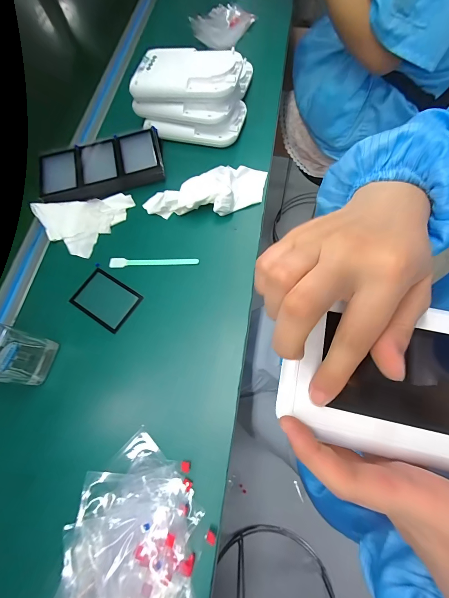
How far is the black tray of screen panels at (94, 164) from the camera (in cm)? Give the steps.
Endpoints: (39, 184), (162, 154)
Real size ~ 19.1 cm
Size in pixels = sqrt((162 - 39)**2 + (184 - 154)**2) = 127 px
Focal length ~ 280 px
Distance from the camera = focal length * real size / size in pixels = 280 * 19.1 / 127 = 42.1 cm
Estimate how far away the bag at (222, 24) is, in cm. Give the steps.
Endpoints: (188, 19), (255, 19)
Real size ~ 12.9 cm
Size in pixels = 255 - 188 = 67 px
Distance from the camera = focal length * real size / size in pixels = 280 * 12.9 / 67 = 53.9 cm
